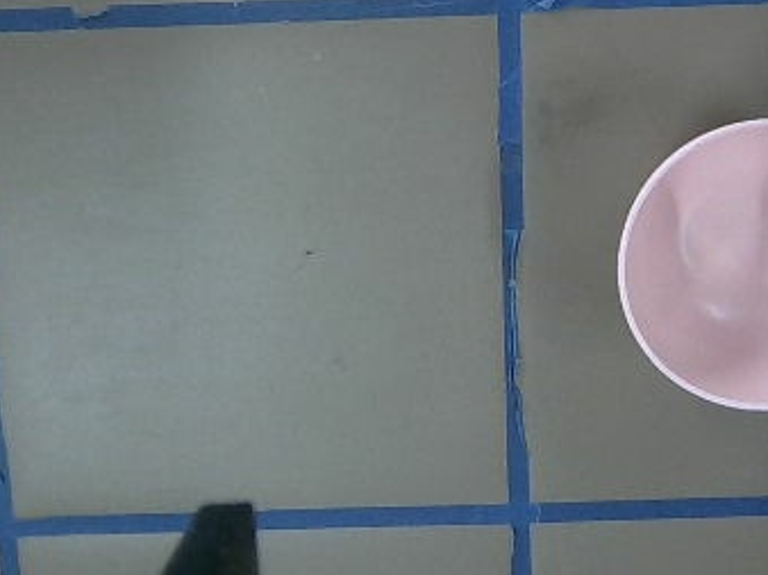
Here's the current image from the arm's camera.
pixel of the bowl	(766, 262)
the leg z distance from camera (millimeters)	Not found
